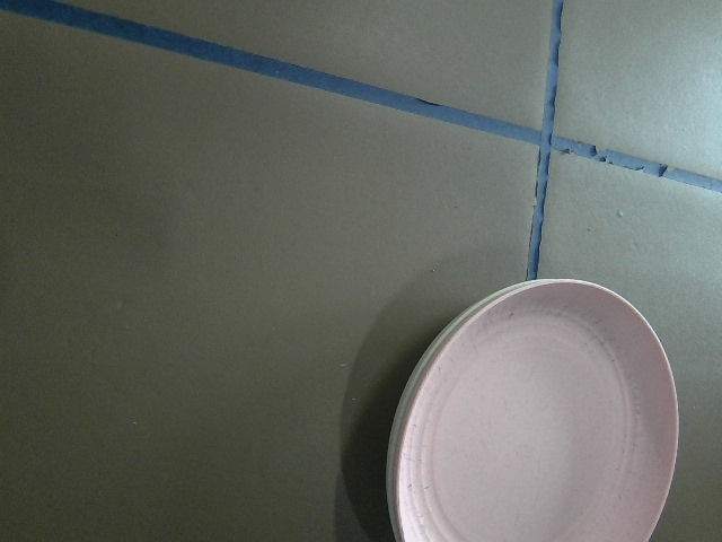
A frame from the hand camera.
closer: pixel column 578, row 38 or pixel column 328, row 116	Pixel column 328, row 116.
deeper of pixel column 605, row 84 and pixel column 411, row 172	Pixel column 605, row 84.
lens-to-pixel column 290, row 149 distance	11.5 inches.
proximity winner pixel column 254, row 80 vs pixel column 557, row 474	Pixel column 254, row 80.
